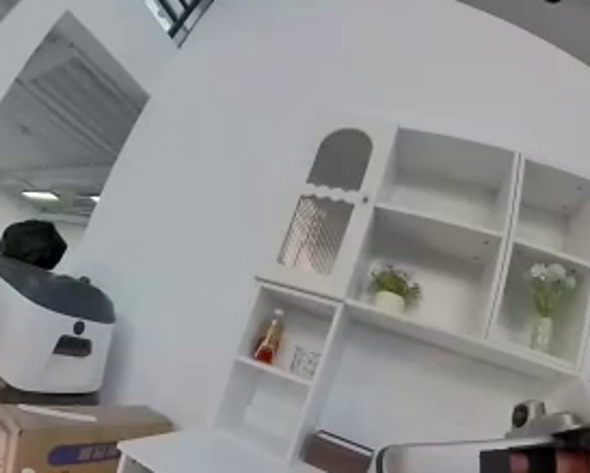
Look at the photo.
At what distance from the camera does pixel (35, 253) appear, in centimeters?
111.6cm
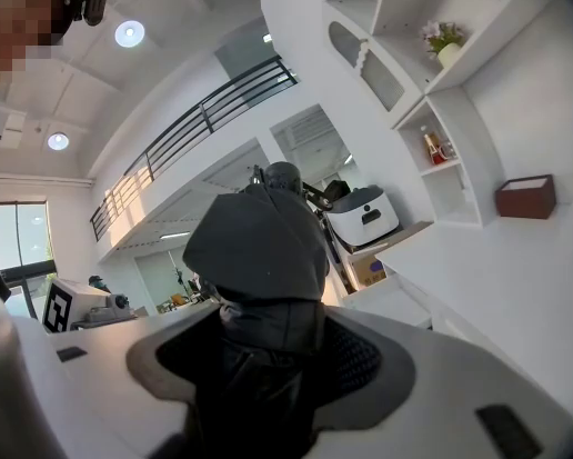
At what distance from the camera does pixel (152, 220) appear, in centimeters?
343.9cm
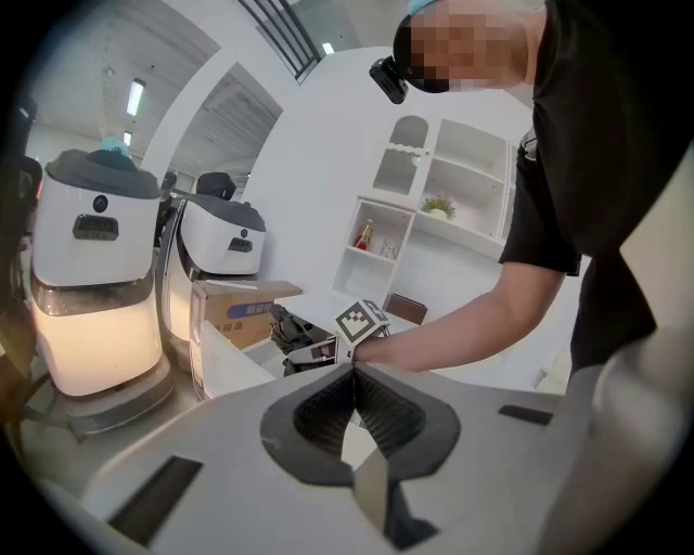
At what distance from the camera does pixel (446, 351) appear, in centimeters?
21.2cm
